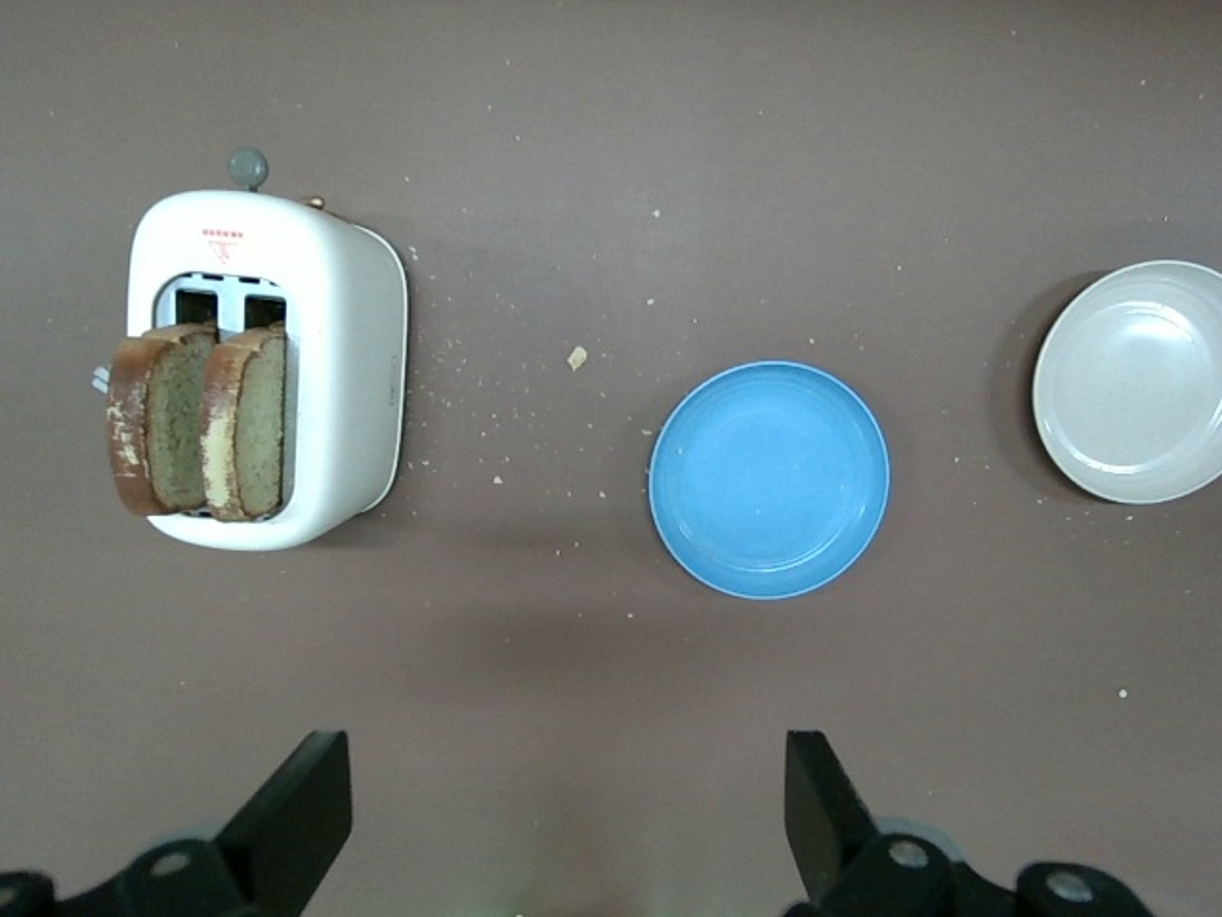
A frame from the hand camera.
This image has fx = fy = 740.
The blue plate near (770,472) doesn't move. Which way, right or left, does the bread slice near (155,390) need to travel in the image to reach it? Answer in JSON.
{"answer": "right"}

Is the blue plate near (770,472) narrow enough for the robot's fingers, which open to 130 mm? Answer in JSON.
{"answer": false}

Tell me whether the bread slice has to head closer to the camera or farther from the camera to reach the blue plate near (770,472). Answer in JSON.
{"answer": "farther"}

